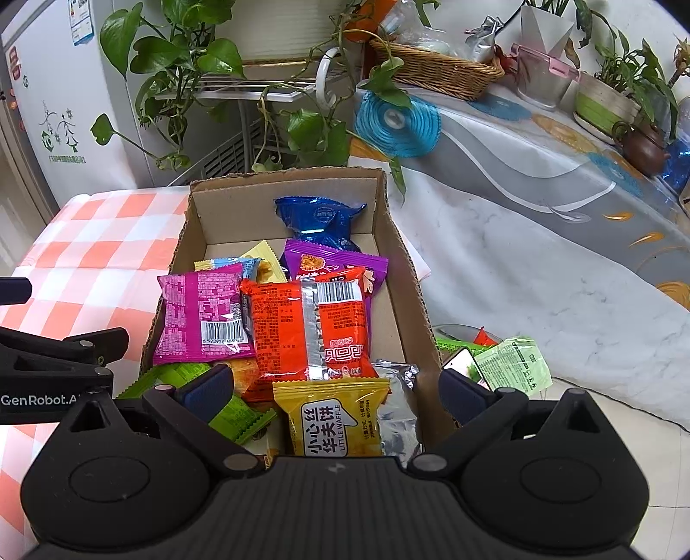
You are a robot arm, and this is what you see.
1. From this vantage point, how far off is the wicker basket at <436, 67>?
0.329 meters
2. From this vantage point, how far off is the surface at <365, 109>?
0.353 meters
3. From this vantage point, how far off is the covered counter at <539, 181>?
0.317 meters
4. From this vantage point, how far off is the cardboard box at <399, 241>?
0.267 meters
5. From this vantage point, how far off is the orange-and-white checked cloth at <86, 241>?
0.359 meters
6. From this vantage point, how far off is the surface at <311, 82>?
0.324 meters
